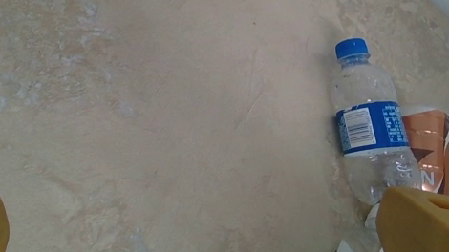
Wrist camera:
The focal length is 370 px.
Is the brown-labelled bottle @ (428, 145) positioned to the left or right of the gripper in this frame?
right
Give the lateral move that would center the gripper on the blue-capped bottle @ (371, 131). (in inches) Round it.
right by 6 inches
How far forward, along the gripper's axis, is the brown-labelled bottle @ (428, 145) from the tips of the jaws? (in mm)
219 millimetres
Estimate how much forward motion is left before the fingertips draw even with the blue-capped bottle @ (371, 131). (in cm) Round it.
21 centimetres
